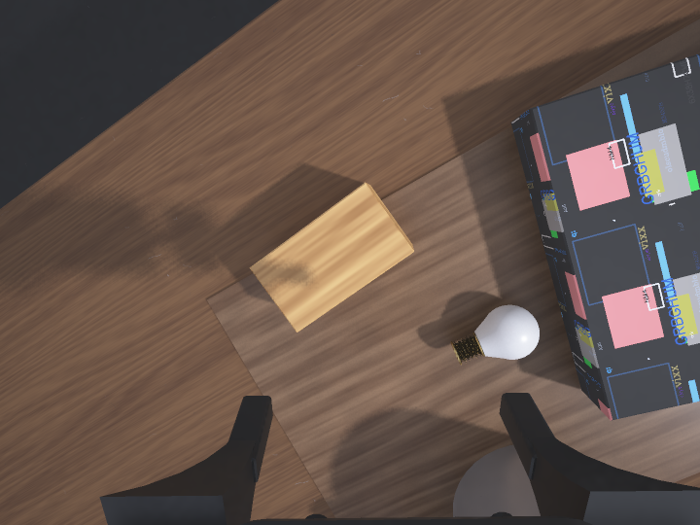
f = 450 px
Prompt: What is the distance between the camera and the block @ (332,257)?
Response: 221 millimetres

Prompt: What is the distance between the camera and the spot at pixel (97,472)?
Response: 299 millimetres

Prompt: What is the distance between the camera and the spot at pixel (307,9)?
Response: 245 millimetres

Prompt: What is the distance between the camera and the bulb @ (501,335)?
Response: 228 millimetres

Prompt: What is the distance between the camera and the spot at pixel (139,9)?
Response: 972 millimetres

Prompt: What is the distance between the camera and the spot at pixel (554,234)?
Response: 220 millimetres

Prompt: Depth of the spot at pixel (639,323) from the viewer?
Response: 210 millimetres

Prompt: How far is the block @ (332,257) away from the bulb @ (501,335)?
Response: 94 millimetres

